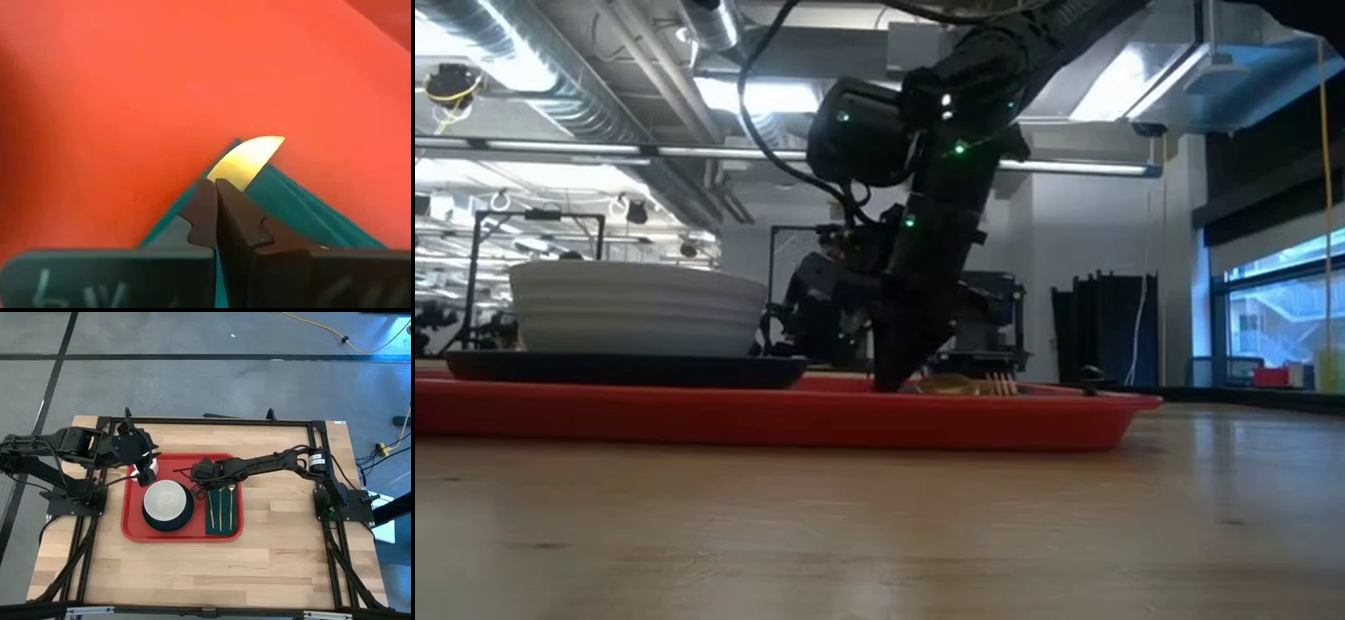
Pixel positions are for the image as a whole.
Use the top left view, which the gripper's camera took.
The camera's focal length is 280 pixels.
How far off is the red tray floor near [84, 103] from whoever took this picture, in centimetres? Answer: 11.7 centimetres
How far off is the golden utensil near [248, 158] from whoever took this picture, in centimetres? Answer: 11.8 centimetres
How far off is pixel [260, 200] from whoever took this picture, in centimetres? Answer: 11.6 centimetres
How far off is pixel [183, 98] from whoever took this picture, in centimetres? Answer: 11.9 centimetres
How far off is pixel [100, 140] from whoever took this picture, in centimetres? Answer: 11.7 centimetres
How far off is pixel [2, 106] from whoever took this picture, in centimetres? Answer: 11.5 centimetres
